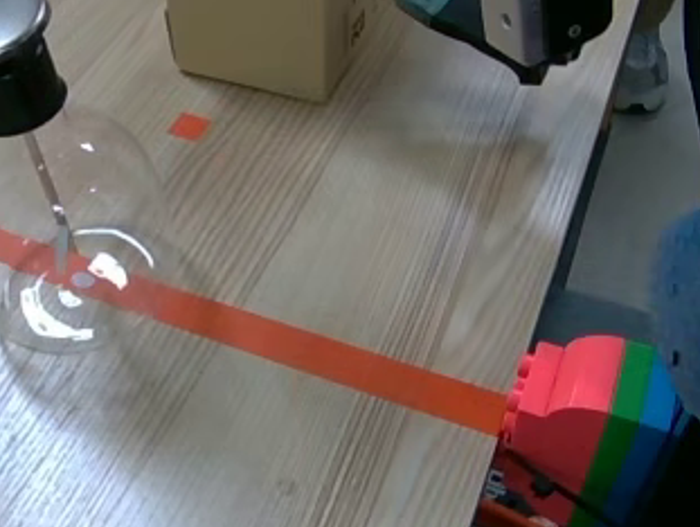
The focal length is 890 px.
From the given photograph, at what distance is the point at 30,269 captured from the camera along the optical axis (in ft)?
1.144

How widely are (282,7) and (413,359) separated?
0.197 meters

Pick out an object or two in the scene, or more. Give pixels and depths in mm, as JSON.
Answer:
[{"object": "electroscope", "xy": [41, 181], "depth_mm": 333}]

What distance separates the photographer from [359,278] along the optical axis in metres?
0.415

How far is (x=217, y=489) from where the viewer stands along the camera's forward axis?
34.6cm

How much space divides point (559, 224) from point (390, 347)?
0.355 ft

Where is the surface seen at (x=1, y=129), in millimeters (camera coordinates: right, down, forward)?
(-127, -49, 309)

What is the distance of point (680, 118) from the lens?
1536mm

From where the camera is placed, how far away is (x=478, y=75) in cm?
51.2

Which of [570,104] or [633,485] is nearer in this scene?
[633,485]

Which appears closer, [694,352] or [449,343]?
[694,352]

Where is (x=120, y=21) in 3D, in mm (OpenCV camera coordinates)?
(-149, -158, 557)

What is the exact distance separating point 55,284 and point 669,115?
4.517 ft

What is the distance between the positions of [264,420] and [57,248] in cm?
11.0

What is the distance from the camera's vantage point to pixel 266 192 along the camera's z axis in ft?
1.485

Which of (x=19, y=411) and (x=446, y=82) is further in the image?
(x=446, y=82)

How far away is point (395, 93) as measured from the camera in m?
0.503

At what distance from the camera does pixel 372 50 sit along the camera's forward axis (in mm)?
529
